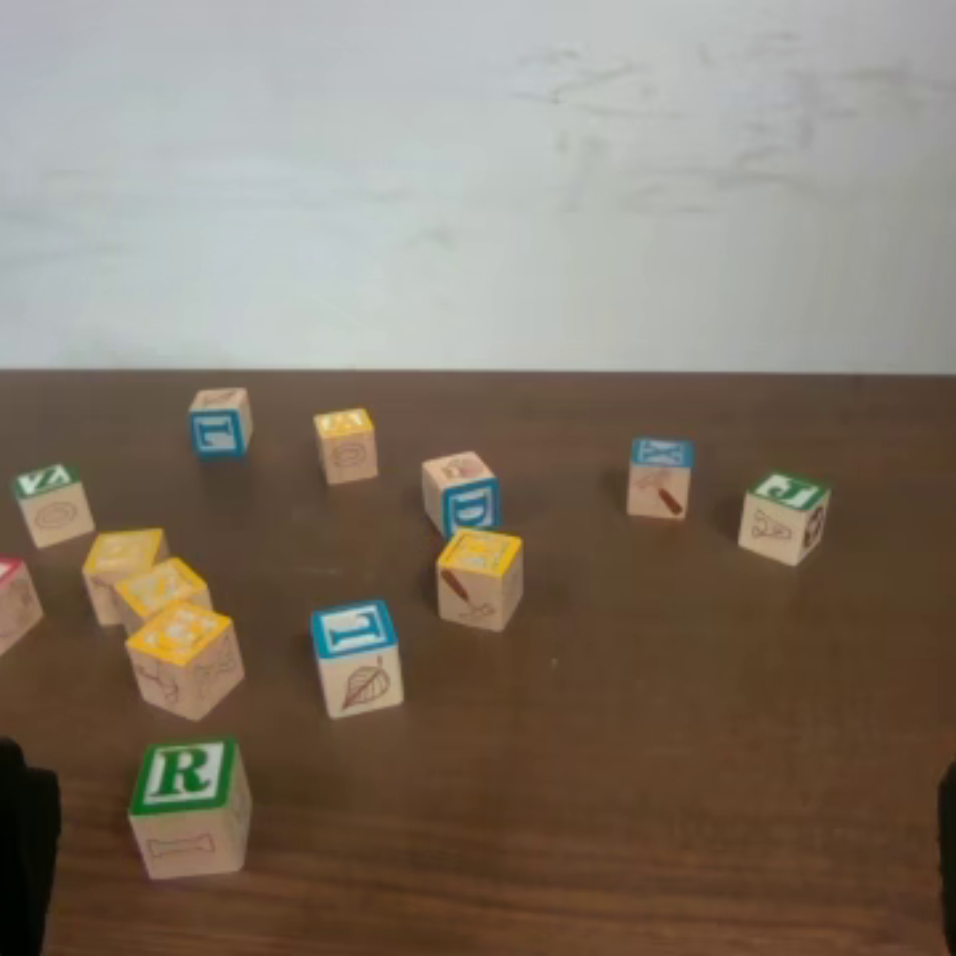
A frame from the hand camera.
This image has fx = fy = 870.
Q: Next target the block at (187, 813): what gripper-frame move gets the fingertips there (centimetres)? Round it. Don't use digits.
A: left by eight centimetres, down by fourteen centimetres and forward by thirteen centimetres
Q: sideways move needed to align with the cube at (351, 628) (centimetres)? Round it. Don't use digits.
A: left by four centimetres
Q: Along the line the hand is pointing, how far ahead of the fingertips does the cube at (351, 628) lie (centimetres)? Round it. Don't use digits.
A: twenty-one centimetres
